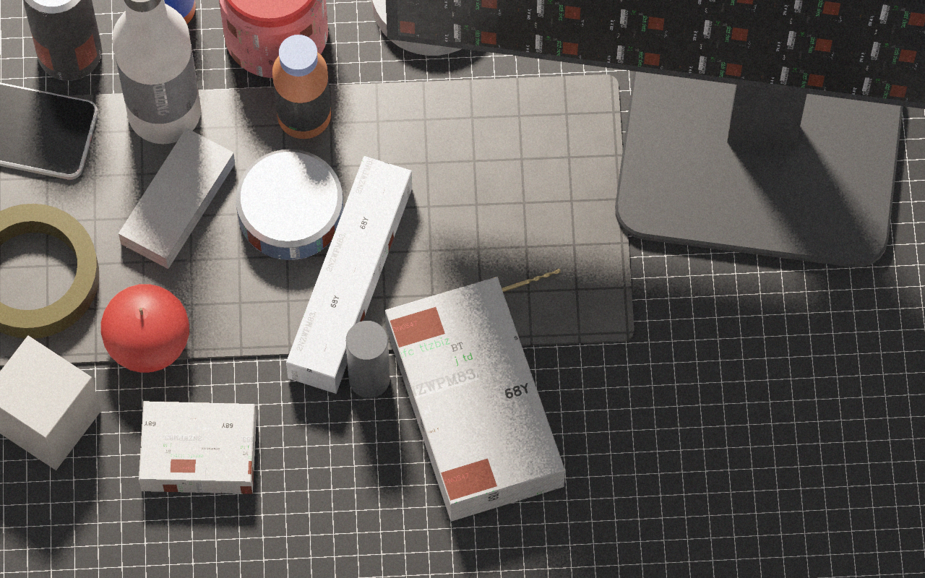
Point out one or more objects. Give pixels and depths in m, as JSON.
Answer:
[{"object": "bottle", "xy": [301, 88], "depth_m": 2.889}, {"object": "cylinder", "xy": [368, 359], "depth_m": 2.814}]

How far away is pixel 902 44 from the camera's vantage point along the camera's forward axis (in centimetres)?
272.7

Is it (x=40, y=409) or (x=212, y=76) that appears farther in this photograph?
(x=212, y=76)

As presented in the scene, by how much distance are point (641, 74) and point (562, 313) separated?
0.21m

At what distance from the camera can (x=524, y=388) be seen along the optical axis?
2849 mm

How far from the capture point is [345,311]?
9.442ft

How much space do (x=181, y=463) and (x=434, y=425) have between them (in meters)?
0.20

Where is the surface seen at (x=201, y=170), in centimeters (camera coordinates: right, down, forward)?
(-20.9, -9.5, 293.8)

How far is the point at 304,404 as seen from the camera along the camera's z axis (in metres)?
2.89

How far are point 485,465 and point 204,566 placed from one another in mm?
232

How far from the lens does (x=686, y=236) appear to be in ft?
9.61

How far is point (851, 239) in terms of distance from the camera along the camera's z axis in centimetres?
293.0

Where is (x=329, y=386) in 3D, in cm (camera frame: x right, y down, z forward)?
(-10.5, 7.7, 288.2)

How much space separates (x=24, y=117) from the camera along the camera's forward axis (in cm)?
297.0

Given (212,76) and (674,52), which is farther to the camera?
(212,76)

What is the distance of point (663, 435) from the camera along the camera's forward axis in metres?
2.88

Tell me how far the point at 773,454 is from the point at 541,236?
25.8cm
